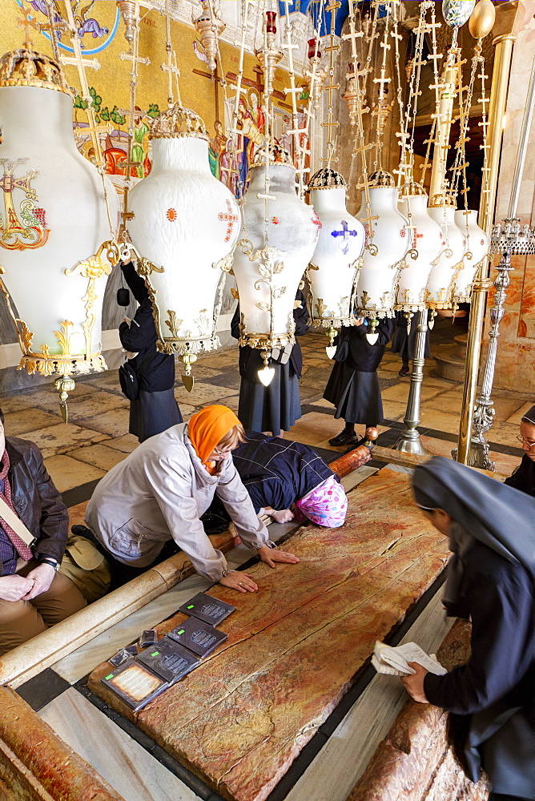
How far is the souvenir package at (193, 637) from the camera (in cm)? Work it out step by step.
Endpoints: (166, 636), (227, 637)
Real size: about 19.9 cm
Size in the image = sqrt((227 - 166)^2 + (637 - 636)^2) = 61 px
Focal length: about 520 px
Depth = focal length * real size / size in the image = 520 * 19.9 / 61 = 169.6 cm
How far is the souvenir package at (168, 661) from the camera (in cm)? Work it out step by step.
Endpoints: (135, 658), (200, 661)
Real size: about 20.1 cm
Size in the image = sqrt((200 - 135)^2 + (661 - 658)^2) = 65 px
Depth = focal length * real size / size in the image = 520 * 20.1 / 65 = 160.8 cm
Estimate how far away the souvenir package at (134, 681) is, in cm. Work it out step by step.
Endpoints: (117, 667), (153, 699)
Real size: about 13.8 cm
Size in the image = sqrt((153 - 117)^2 + (699 - 667)^2) = 48 px
Depth = focal length * real size / size in the image = 520 * 13.8 / 48 = 149.5 cm
